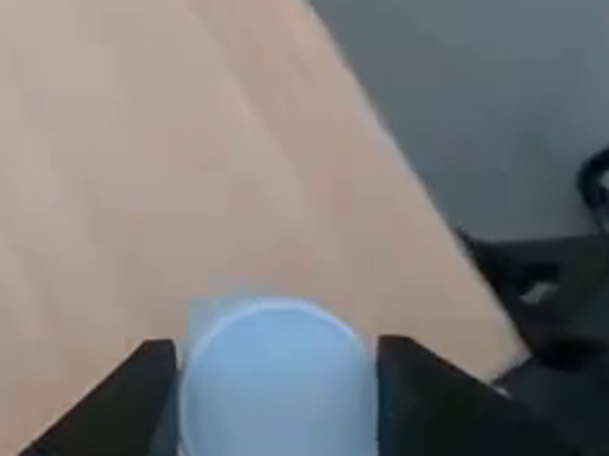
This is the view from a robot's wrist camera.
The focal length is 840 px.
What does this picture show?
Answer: A blurry view of a pale blue-white round object between two dark gripper fingers, over a light wood-coloured surface.
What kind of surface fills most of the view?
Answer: It is a light tan surface that looks like wood.
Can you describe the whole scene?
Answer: Two dark gripper fingers reach in from the bottom, with a round, pale blue-white object between them. Behind it is a light wood-coloured surface whose edge slants down to the right. Beyond that edge is a grey area with some dark, unclear items on the right.
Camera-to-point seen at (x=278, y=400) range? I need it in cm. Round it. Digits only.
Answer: 10
